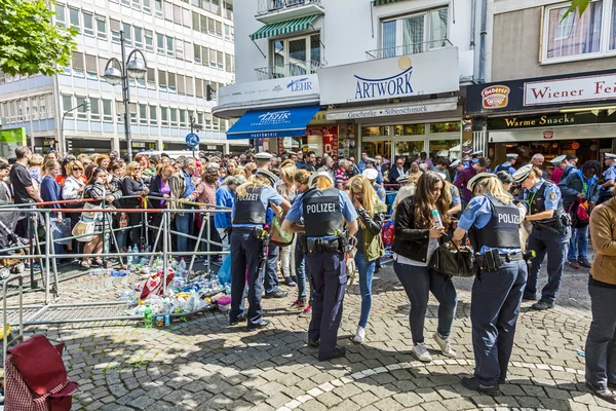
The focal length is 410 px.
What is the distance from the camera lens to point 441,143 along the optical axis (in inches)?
555

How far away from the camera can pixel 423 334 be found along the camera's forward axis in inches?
167

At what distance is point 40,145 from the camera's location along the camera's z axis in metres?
38.5

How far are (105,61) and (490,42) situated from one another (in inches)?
1454

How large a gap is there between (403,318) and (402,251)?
5.16 feet

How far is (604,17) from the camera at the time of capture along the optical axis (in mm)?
10633

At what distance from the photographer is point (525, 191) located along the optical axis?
5766 millimetres

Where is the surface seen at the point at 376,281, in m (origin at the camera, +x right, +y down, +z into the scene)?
(1.13, 1.25, 6.76)

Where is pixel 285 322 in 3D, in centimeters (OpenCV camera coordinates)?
(-27, 144, 503)

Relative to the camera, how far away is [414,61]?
40.4 ft

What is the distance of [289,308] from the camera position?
5.47m

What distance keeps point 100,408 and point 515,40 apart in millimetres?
13085

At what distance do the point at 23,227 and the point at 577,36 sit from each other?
13982 millimetres

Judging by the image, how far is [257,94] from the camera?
16.0 meters

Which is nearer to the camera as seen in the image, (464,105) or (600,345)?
(600,345)

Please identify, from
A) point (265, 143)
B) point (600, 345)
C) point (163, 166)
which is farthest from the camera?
point (265, 143)

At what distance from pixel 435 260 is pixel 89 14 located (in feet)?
140

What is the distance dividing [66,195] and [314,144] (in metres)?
10.9

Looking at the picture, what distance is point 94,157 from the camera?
30.3 feet

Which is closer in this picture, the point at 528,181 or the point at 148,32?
the point at 528,181

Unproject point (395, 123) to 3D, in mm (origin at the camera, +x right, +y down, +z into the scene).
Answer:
(3225, -2998, 14984)

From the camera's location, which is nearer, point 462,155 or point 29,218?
point 29,218

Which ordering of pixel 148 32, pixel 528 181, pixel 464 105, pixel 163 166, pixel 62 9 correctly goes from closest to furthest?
pixel 528 181 → pixel 163 166 → pixel 464 105 → pixel 62 9 → pixel 148 32
